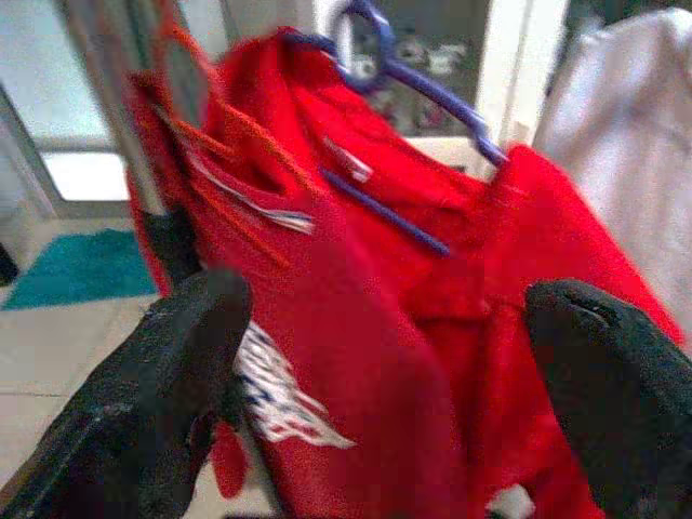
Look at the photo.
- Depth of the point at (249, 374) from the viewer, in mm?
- I'd say 363 mm.
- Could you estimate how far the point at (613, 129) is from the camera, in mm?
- About 296 mm from the camera.
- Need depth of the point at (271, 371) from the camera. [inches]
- Estimated at 13.0 in.
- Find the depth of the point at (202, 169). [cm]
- It's about 23.8 cm away.
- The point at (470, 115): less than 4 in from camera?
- no
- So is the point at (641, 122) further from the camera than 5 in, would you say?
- yes
